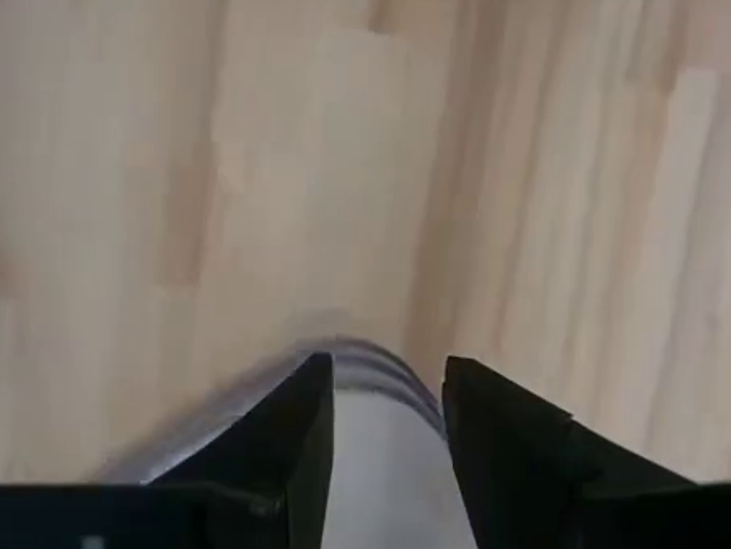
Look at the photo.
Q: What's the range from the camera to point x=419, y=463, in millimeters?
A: Around 294 mm.
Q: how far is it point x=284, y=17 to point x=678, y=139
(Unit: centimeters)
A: Around 21.8 cm.
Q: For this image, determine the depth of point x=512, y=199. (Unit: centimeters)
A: Around 28.2 cm.
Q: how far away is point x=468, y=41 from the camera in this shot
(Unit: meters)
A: Around 0.271 m.
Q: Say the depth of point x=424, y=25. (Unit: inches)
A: Around 10.6 in.
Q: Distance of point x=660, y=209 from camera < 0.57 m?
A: Yes.
